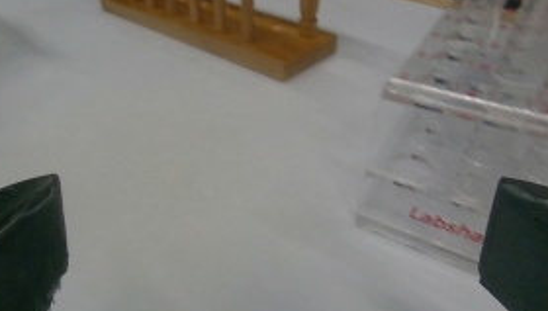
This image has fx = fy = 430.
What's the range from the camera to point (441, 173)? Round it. 17cm
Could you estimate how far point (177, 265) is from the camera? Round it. 18cm
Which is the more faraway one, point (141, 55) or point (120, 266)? point (141, 55)
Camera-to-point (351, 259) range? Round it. 19cm
